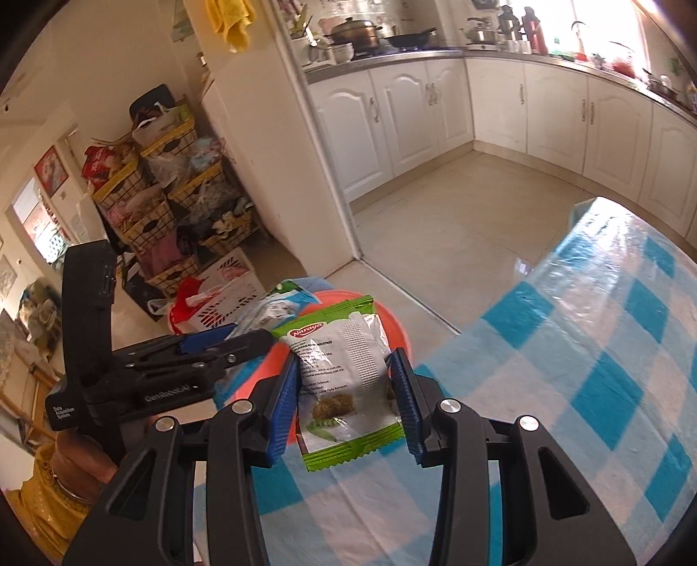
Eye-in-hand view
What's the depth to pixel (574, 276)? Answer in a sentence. I'd estimate 180 millimeters.
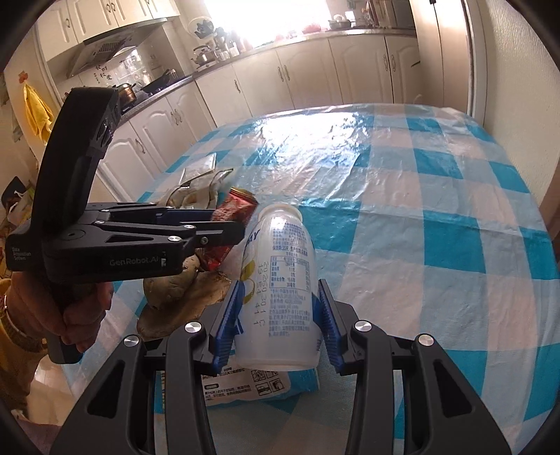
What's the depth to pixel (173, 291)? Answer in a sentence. I'd estimate 129 millimeters.
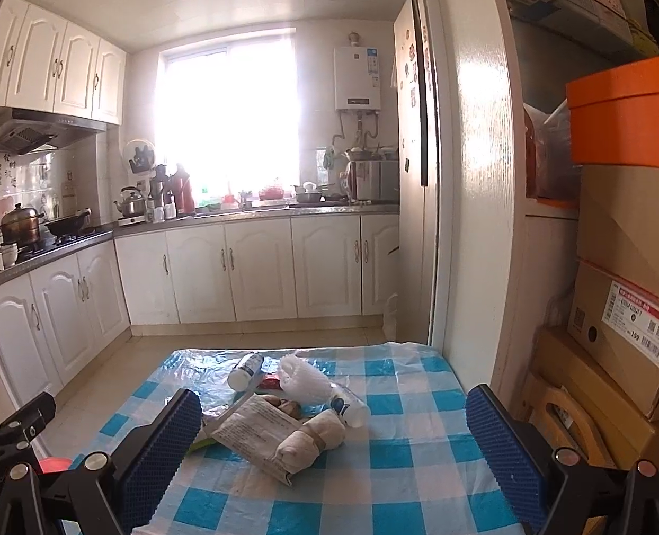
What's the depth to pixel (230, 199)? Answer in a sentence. I'd estimate 2394 millimeters.
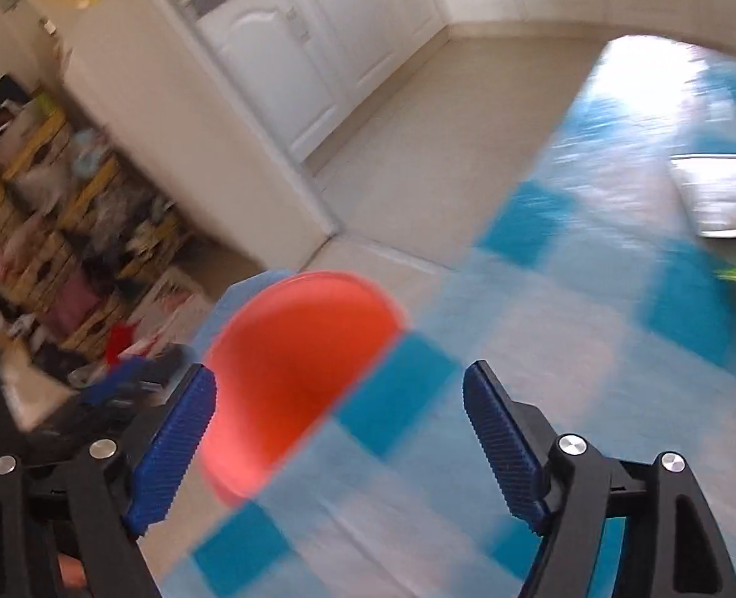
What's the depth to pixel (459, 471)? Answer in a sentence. I'd estimate 143 millimeters.
